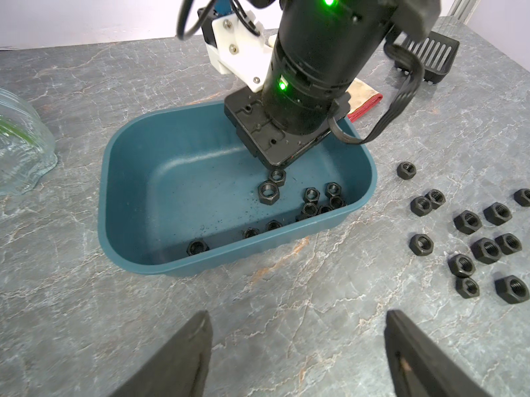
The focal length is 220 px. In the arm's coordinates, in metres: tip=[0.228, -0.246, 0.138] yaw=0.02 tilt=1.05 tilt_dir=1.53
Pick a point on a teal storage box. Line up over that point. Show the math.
Teal storage box: pixel (181, 174)
Going straight down, the gripper lands at: (280, 337)
Gap right in the picture ≈ -0.127 m
Gap up in the picture ≈ 0.160 m
Picture right, in the arm's axes = (cos(yaw), sin(yaw)) = (cos(0.02), sin(0.02)) = (1.000, 0.020)
Picture up, in the arm's axes = (-sin(yaw), cos(yaw)) = (-0.020, 1.000)
Move = gap right · picture right + gap up · picture up = -0.127 · (1.000, 0.020) + 0.160 · (-0.020, 1.000) = (-0.130, 0.157) m
New position = tip + move = (0.228, -0.246) + (-0.130, 0.157) = (0.098, -0.089) m
Distance to move = √((-0.130)² + 0.157²) = 0.204 m
Lined up before moving (within 0.02 m)? 0.204 ≥ 0.02, so no
